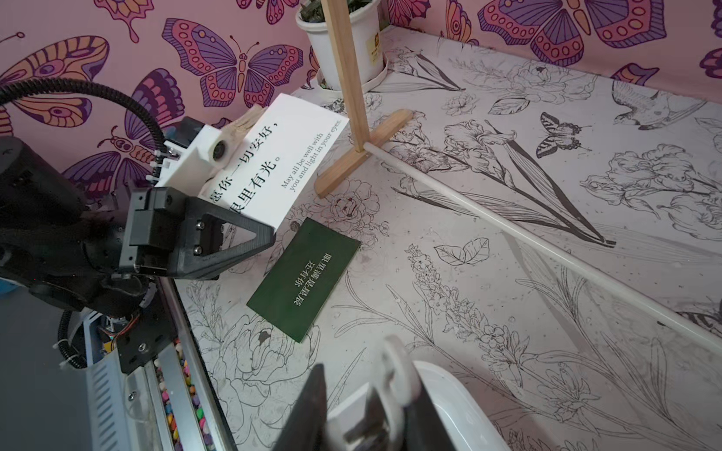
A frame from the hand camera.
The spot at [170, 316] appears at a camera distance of 413 mm.
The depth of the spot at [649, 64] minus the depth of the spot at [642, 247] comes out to 126 mm.
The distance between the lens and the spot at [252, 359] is 354 mm.
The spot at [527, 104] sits 480 mm from the camera.
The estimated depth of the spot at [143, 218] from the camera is 233 mm.
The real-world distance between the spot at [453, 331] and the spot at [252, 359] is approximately 233 mm.
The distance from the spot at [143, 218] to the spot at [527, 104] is 544 mm.
